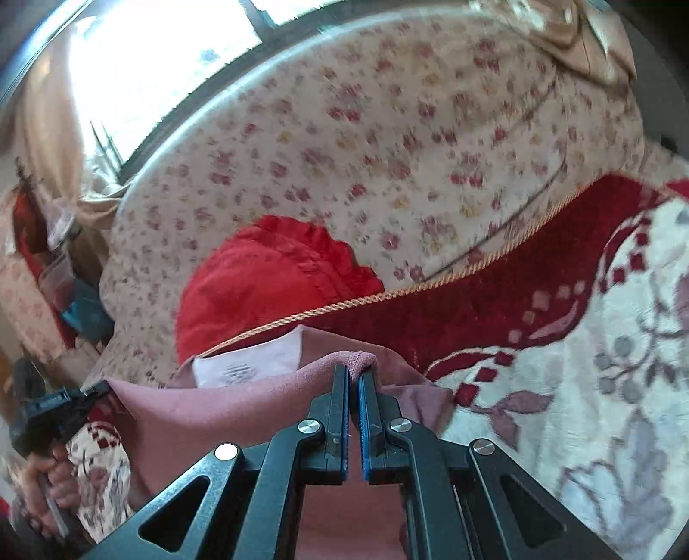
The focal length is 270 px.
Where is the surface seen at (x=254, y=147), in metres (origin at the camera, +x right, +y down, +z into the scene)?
(-0.159, -0.273, 0.385)

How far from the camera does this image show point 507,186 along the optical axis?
29.7cm

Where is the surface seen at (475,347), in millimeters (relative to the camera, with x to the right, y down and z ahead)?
(148, 49, 276)

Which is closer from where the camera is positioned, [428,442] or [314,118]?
[428,442]

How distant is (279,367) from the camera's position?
0.942 ft

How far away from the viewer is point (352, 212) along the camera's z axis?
389 mm

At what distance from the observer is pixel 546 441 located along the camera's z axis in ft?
0.515

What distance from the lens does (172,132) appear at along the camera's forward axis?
2.046ft

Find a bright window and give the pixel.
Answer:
[141,77]

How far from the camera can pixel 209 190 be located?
1.414 ft

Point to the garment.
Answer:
(207, 414)

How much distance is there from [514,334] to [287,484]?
29.5cm

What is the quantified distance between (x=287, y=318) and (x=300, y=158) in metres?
0.262

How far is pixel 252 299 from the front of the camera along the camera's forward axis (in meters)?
0.335

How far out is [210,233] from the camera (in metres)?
0.460

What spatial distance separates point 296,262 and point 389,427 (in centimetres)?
29.3

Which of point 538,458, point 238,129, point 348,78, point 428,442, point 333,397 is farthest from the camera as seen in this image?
point 238,129

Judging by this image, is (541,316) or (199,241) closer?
(541,316)

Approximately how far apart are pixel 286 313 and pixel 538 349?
0.981 feet
